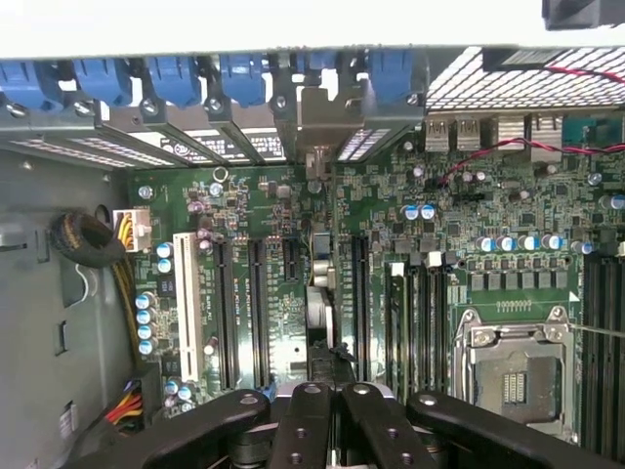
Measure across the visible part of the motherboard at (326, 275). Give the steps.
Real span: about 27.6 cm
Edges: (135, 263), (584, 293)
Span in pixels = sqrt((584 - 135)^2 + (293 - 263)^2) = 450 px
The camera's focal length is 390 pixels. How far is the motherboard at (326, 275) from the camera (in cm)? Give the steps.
Distance from the camera = focal length * real span / span in pixels = 390 * 27.6 / 450 = 23.9 cm
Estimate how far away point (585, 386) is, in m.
0.240
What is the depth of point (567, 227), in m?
0.233
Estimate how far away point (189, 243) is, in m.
0.218
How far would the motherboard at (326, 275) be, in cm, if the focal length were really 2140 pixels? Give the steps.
Distance from the camera = focal length * real span / span in pixels = 2140 * 27.6 / 450 = 131.3 cm
